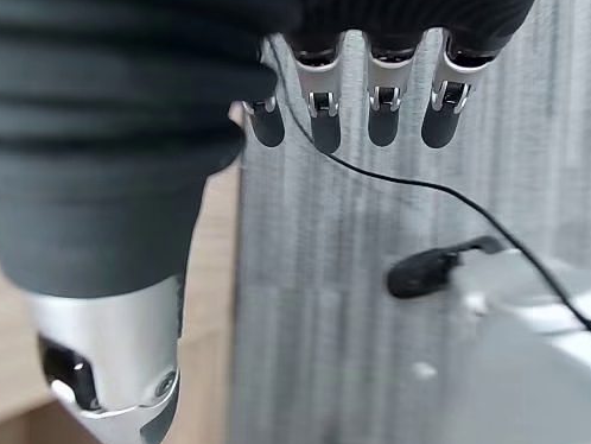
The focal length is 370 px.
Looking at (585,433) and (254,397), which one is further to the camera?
(254,397)

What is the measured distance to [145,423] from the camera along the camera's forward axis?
8.1 centimetres

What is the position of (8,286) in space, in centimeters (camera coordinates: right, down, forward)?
(-20.0, 4.5, 26.8)

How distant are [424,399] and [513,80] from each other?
0.498 metres

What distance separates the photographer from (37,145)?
0.047 metres

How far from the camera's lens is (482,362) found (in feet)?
0.841

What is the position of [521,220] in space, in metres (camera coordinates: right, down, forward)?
(0.330, -0.003, 0.542)

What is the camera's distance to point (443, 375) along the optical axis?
566 millimetres

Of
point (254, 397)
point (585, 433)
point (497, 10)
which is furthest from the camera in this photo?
point (254, 397)

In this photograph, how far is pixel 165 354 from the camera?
77 mm

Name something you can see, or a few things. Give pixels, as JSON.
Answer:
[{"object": "carpet", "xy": [419, 236]}]

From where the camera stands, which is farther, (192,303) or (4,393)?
(192,303)

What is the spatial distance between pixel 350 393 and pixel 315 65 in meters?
0.581

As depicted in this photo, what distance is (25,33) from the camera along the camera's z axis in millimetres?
42

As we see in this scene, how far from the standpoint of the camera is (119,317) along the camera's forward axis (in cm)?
6.4

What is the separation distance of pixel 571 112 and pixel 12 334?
68.6 centimetres

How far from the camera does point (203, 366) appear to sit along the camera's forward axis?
60.9 cm

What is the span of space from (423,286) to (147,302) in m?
0.560
